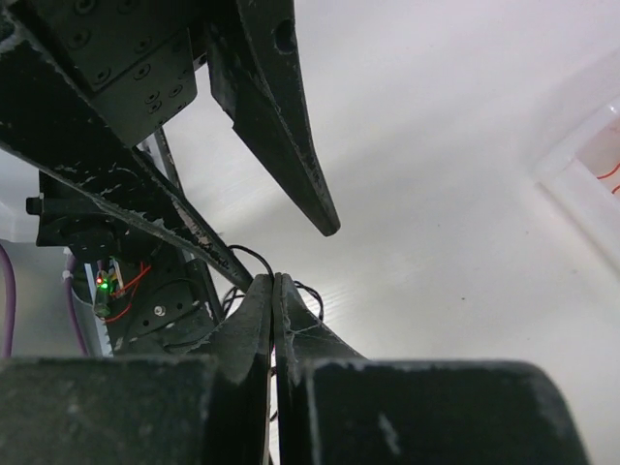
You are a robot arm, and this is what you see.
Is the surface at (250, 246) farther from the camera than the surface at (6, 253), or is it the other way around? The surface at (6, 253).
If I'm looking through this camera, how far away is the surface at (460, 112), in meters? Approx. 0.394m.
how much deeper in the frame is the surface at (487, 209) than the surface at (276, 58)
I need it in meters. Approx. 0.244m.
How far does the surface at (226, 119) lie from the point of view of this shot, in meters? Approx. 0.458m.
